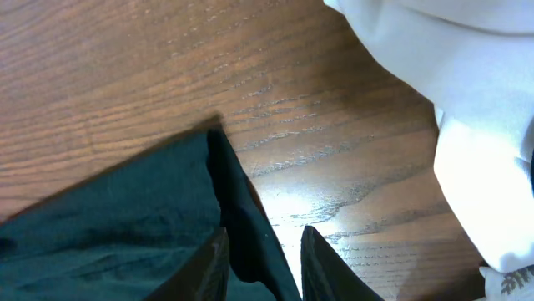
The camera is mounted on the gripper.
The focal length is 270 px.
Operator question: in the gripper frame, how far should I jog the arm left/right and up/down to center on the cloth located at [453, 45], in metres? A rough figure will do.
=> right: 0.07m / up: 0.07m
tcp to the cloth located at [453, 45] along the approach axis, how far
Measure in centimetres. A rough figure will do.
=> 3cm
